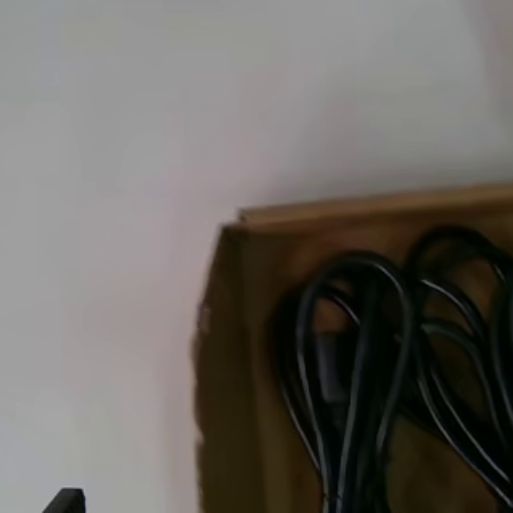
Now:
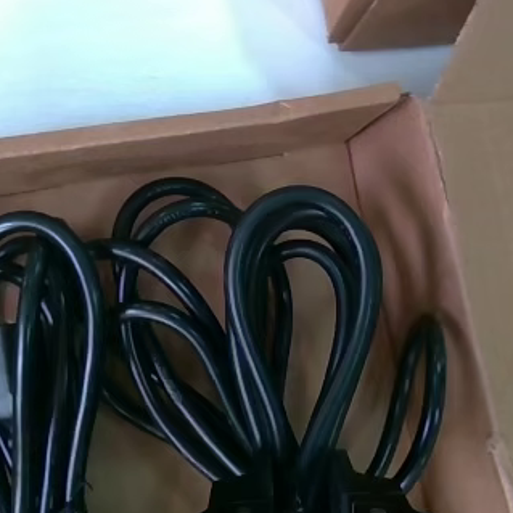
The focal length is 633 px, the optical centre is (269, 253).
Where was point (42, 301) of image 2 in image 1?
[362, 318]
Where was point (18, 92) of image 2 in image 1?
[327, 152]
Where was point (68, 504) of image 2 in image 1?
[375, 470]
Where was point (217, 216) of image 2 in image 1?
[489, 258]
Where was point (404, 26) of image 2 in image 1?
out of view
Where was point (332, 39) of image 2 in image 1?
out of view
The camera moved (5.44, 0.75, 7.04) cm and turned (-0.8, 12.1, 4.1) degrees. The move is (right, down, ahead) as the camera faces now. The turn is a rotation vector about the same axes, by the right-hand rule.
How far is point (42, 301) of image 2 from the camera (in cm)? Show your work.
Same point in image 1: (362, 318)
Lens distortion: small
Without the rotation = (362, 318) rotated by (0.8, -12.1, -4.1) degrees = (232, 307)
Parallax in x = 232 - 42 = 190 px
Pixels from centre = 232 - 269 = -37 px
Depth = (focal length * move right - pixels from centre * move ahead) / parallax = (633 * 5.44 - (-37) * 7.04) / 190 = (3443.52 - (-260.48)) / 190 = 3704 / 190 = 19.5 cm
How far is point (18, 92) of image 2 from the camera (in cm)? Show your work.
Same point in image 1: (327, 152)
Lens distortion: small
Without the rotation = (327, 152) rotated by (0.8, -12.1, -4.1) degrees = (185, 143)
Parallax in x = 185 - 18 = 167 px
Pixels from centre = 185 - 269 = -84 px
Depth = (focal length * move right - pixels from centre * move ahead) / parallax = (633 * 5.44 - (-84) * 7.04) / 167 = (3443.52 - (-591.36)) / 167 = 4034.88 / 167 = 24.2 cm
